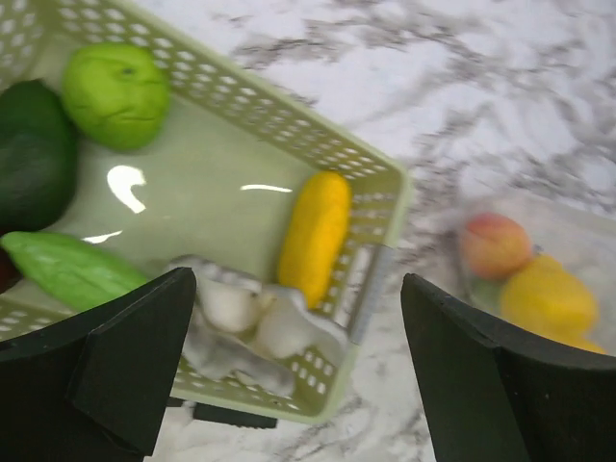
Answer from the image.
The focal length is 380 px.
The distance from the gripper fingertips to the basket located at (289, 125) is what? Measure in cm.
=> 17.3cm
